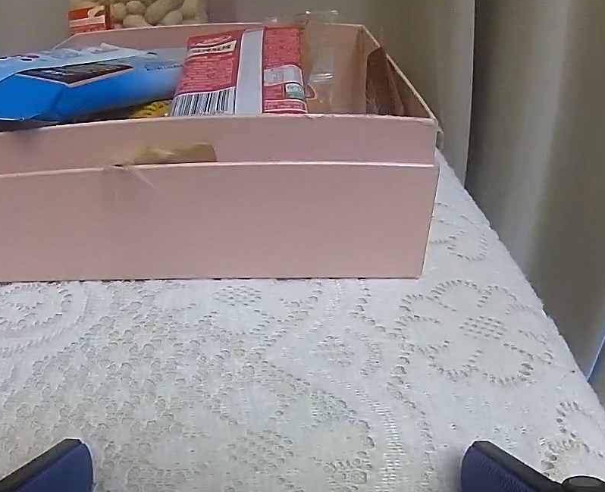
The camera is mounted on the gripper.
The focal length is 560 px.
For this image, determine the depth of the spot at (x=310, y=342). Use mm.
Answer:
186
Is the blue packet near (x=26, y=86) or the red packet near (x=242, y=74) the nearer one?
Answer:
blue packet
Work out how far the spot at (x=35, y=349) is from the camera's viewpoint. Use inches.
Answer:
7.1
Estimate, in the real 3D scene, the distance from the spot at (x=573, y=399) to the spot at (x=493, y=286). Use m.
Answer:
0.065
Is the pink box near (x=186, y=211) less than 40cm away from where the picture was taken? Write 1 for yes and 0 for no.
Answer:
1
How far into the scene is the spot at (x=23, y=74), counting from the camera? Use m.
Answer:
0.197
